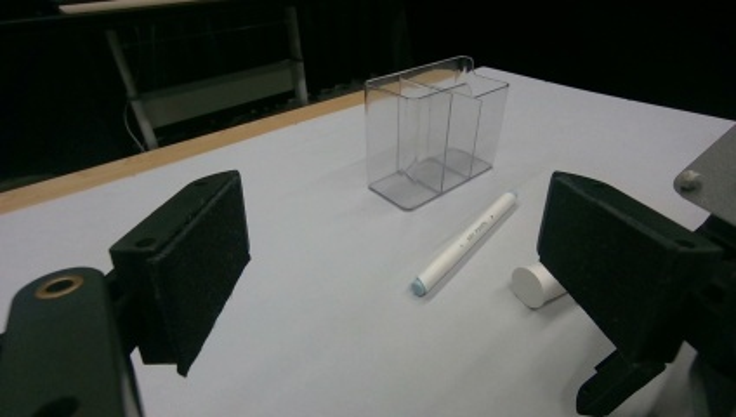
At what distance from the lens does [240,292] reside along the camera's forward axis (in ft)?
0.865

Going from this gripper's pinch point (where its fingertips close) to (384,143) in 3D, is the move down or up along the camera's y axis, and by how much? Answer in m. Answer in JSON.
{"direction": "up", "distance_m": 0.057}

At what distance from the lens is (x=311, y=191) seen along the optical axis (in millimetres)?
368

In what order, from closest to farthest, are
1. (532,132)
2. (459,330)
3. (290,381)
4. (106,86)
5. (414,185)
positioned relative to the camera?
(290,381)
(459,330)
(414,185)
(532,132)
(106,86)

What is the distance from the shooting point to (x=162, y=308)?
6.6 cm

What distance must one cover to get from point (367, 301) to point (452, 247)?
7.4cm

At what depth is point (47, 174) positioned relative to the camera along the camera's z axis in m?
1.570

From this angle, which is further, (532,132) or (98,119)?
(98,119)

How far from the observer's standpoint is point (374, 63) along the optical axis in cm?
275.1

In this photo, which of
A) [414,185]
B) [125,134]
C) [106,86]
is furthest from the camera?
[125,134]

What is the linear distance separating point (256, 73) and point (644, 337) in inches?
75.40

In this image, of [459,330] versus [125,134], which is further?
[125,134]

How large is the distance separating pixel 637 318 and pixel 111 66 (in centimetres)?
184.2

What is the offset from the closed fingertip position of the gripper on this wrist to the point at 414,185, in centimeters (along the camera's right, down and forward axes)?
(2.9, -2.2, 21.2)

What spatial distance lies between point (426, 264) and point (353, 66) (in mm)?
2595

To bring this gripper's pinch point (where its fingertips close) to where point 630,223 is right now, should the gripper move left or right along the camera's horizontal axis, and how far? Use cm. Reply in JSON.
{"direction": "right", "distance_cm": 4.5}

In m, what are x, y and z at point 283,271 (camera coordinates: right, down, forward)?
(-0.063, 0.047, 0.280)

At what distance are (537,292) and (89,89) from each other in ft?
5.918

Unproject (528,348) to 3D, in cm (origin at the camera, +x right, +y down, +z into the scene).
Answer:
(9.4, 8.2, 21.9)

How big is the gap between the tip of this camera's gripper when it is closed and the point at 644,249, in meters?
0.059

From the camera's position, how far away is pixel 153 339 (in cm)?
6.9

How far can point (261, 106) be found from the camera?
7.362ft

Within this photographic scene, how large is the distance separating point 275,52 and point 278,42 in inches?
2.25

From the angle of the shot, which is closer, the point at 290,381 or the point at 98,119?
the point at 290,381

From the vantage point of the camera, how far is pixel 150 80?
1.695m

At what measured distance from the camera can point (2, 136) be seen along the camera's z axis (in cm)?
144.9

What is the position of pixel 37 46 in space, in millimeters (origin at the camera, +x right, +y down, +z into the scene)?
(-1194, -587, 1352)
